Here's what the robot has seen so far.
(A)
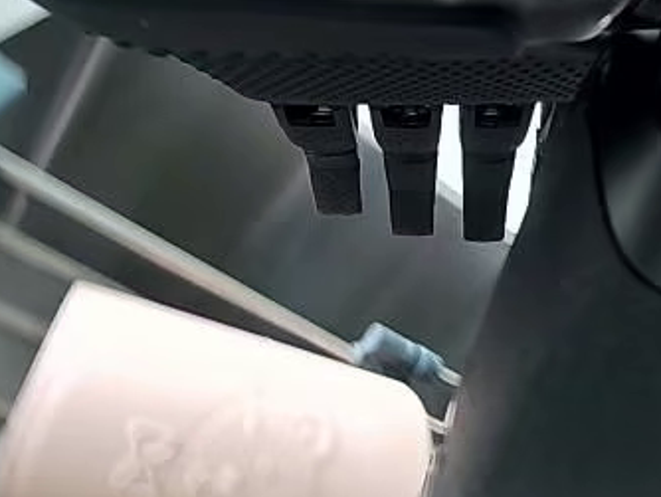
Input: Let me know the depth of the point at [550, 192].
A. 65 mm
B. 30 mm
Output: A
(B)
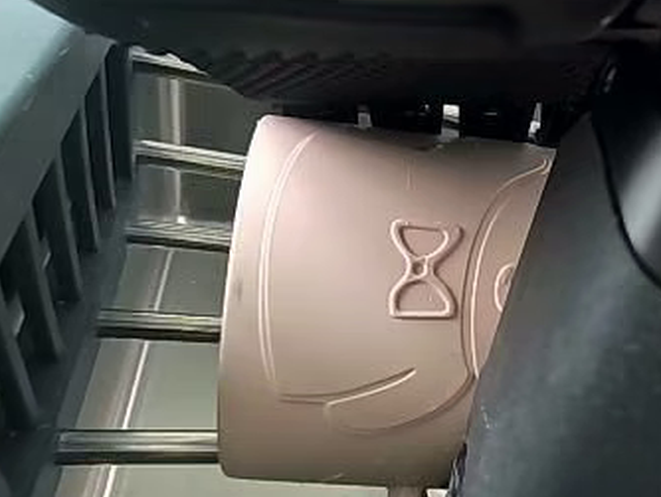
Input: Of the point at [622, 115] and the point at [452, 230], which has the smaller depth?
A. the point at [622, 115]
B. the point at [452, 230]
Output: A
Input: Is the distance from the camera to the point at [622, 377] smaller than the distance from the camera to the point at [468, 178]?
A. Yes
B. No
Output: A
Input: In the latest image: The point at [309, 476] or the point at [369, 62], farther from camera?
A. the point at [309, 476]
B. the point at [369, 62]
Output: A
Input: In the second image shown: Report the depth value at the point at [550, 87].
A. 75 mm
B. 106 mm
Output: A
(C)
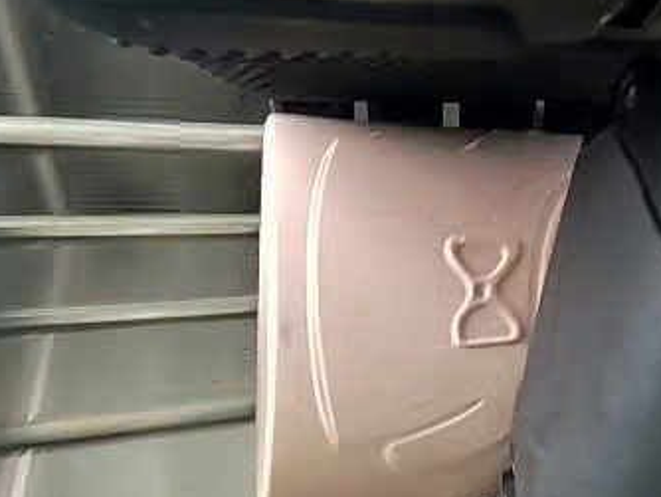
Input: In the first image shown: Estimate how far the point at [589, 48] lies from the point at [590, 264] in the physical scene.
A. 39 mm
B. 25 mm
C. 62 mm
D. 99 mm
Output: B
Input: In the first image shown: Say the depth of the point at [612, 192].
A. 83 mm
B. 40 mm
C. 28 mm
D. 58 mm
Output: D
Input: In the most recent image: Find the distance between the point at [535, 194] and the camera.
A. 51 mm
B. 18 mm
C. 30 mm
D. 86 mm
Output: D
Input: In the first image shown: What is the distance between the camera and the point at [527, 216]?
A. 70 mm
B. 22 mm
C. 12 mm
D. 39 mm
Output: A
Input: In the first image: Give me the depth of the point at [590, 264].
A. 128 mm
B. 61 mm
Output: B
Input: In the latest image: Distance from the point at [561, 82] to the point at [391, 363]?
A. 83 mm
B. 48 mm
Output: B
